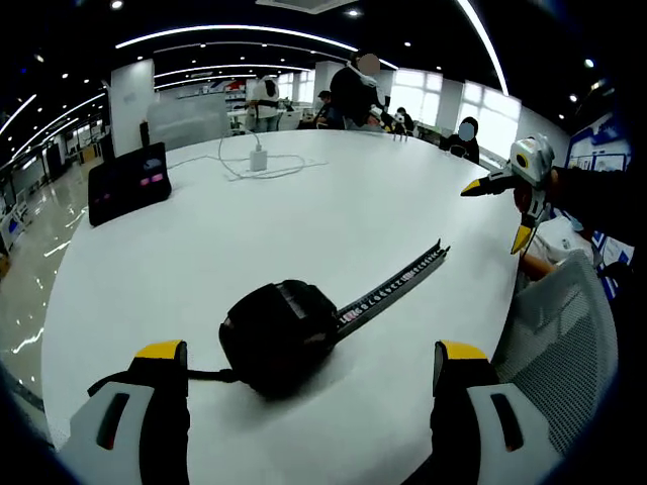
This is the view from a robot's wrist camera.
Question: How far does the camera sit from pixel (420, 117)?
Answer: 4761 mm

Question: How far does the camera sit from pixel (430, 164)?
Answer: 866 mm

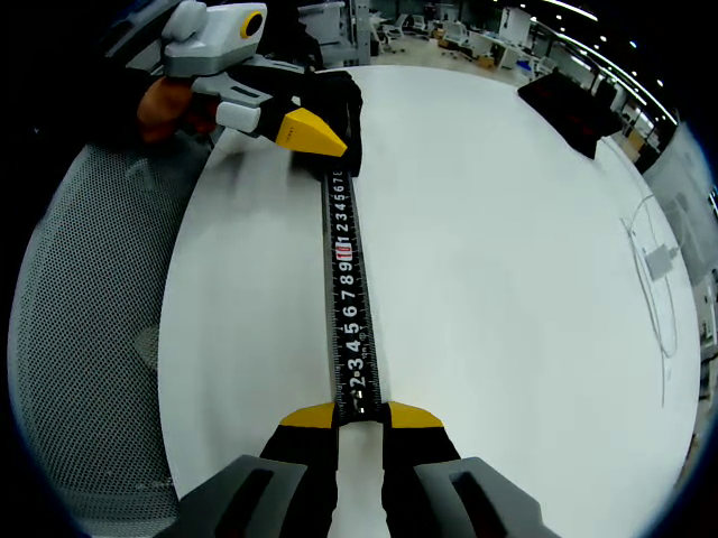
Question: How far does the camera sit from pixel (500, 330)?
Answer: 141 mm

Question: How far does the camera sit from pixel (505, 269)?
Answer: 157 mm

